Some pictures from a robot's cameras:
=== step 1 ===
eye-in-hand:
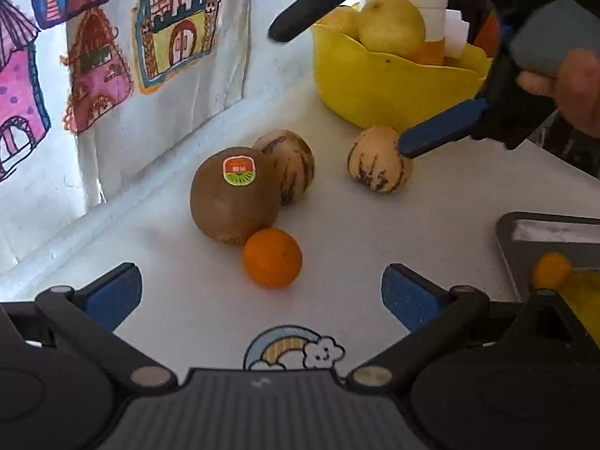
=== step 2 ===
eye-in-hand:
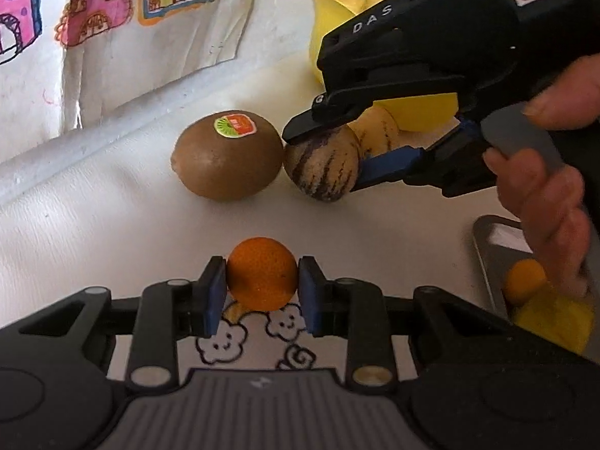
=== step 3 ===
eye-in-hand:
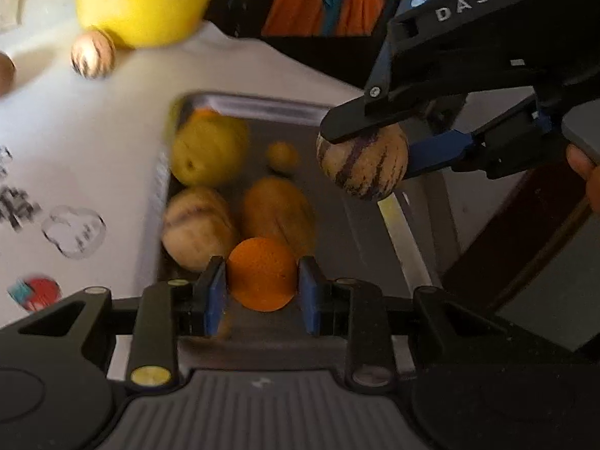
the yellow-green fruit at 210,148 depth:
25.5 centimeters
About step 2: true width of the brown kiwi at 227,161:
6.1 centimeters
